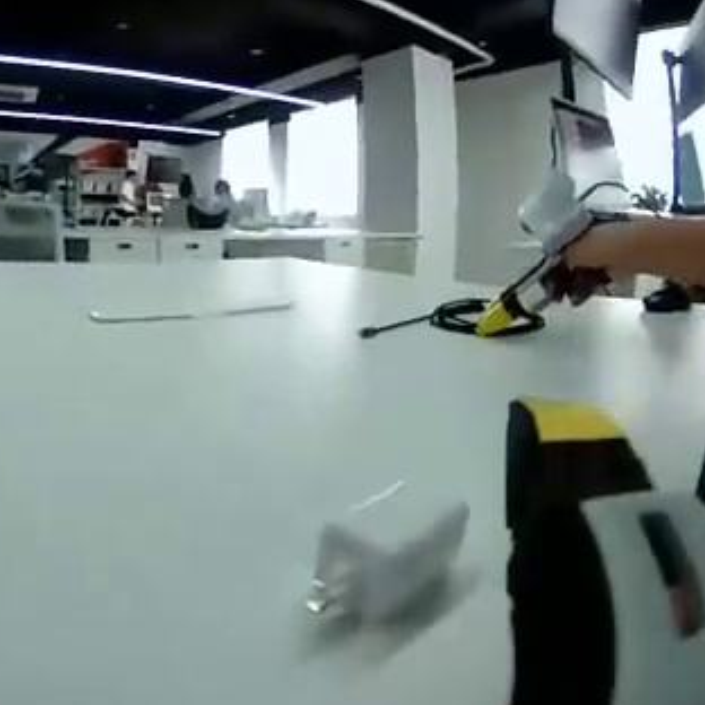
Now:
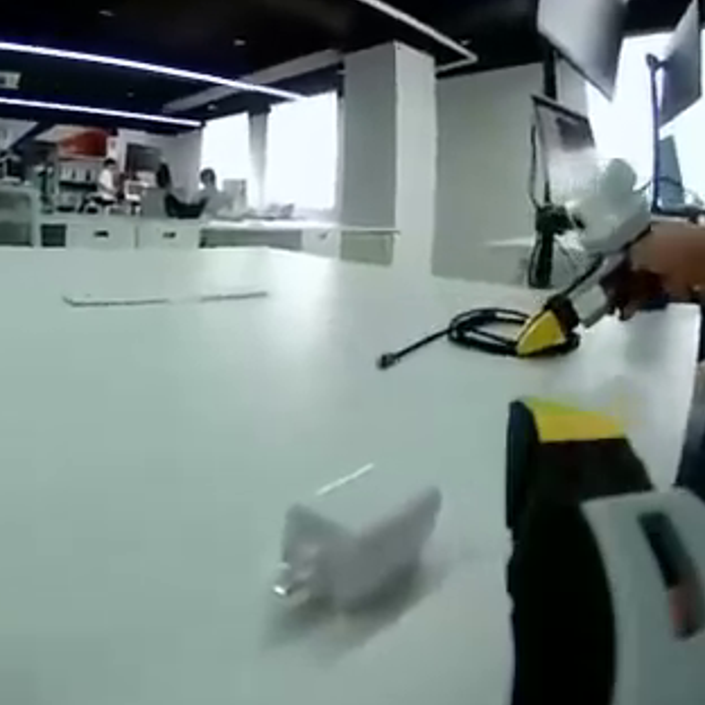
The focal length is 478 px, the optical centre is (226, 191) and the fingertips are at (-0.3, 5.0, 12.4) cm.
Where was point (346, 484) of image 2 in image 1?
[378, 502]
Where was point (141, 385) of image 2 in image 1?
[167, 402]
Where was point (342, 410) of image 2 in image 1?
[370, 423]
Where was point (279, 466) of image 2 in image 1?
[305, 483]
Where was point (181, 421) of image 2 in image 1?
[209, 438]
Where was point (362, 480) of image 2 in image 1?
[394, 497]
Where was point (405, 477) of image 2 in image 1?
[434, 492]
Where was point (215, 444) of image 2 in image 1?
[244, 461]
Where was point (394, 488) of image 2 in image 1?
[423, 504]
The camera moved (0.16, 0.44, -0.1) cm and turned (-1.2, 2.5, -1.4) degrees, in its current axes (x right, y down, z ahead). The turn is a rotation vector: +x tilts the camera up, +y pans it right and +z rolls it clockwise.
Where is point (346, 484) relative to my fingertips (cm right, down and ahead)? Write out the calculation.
Match in image 1: (378, 502)
Lens distortion: too large to triangulate
Estimated depth ≈ 13.8 cm
Right of the camera ≈ 4.1 cm
Down from the camera ≈ 10.1 cm
From the fingertips = (right, down, depth) - fingertips = (4.1, 10.1, 13.8) - (-0.3, 5.0, 12.4) = (4.4, 5.1, 1.4) cm
If I closed now, would that point be between the fingertips? no
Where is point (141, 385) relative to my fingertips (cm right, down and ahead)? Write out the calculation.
Match in image 1: (167, 402)
Lens distortion: too large to triangulate
Estimated depth ≈ 32.2 cm
Right of the camera ≈ -6.2 cm
Down from the camera ≈ 14.0 cm
From the fingertips = (right, down, depth) - fingertips = (-6.2, 14.0, 32.2) - (-0.3, 5.0, 12.4) = (-5.9, 9.0, 19.8) cm
If I closed now, would that point be between the fingertips? no
